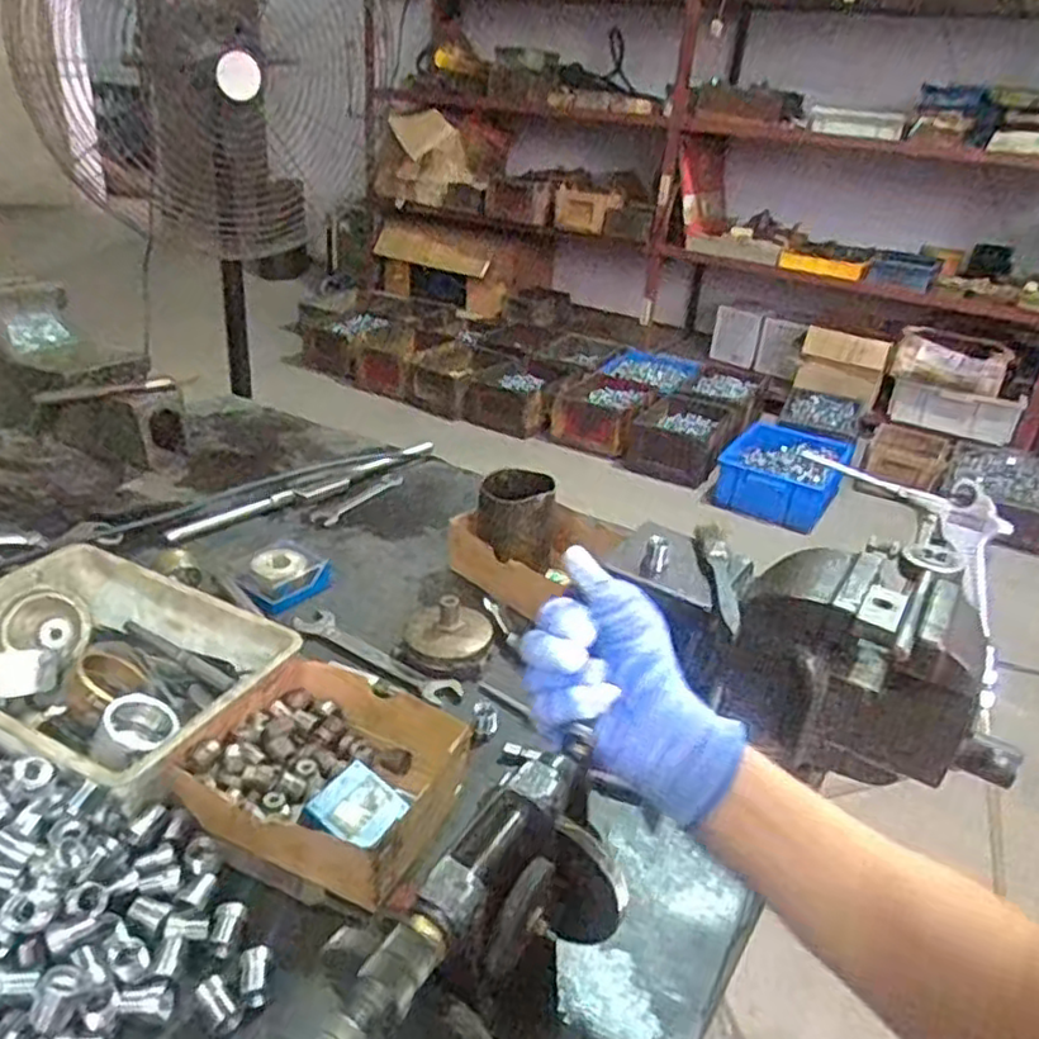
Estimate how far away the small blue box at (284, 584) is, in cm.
77.8
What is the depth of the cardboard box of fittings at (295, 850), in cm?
55.8
